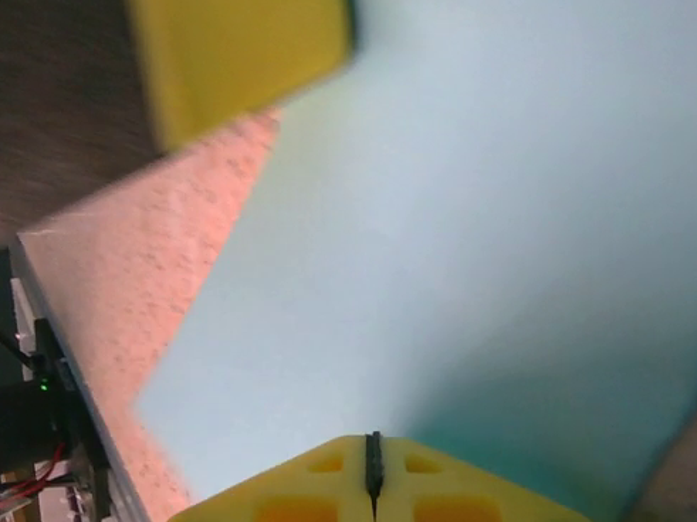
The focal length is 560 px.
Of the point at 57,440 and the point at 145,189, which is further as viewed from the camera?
the point at 57,440

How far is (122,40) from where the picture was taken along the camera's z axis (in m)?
0.080

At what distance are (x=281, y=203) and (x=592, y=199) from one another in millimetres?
81

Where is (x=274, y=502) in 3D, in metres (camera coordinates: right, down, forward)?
(-0.009, 0.030, 0.070)

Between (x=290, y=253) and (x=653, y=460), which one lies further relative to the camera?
(x=290, y=253)

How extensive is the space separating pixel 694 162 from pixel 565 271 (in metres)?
0.021

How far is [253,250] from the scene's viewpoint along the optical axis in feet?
0.495

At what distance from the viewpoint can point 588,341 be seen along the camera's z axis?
7.4 cm

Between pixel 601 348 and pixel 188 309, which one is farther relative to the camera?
pixel 188 309

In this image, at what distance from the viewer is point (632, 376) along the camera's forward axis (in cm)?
6.9

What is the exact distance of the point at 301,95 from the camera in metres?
0.122

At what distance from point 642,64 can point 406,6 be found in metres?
0.043

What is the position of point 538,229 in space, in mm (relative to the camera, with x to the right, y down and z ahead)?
(27, -5, 78)

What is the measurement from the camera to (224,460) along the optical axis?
7.50 inches

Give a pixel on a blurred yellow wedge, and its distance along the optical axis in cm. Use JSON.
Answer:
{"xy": [224, 21], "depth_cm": 8.4}

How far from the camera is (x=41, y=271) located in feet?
1.580

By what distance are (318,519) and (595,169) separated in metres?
0.057

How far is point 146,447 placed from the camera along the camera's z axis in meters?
0.275
